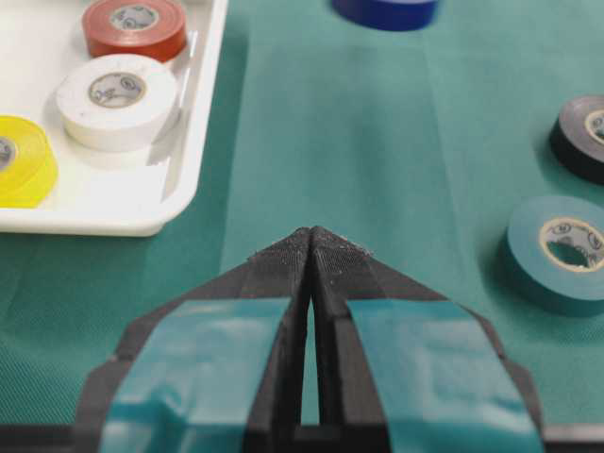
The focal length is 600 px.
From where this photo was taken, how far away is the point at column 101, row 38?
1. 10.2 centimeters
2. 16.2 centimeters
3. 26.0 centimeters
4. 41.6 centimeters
4. 41.6 centimeters
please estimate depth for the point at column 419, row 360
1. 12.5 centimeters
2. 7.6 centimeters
2. 7.6 centimeters
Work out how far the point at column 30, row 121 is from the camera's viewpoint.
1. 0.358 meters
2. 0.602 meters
1. 0.358 meters
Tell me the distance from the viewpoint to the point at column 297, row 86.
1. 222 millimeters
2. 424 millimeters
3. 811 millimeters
2. 424 millimeters
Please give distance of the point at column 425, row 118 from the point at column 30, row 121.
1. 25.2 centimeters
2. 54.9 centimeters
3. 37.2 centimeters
1. 25.2 centimeters
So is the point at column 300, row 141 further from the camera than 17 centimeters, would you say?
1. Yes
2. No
1. Yes
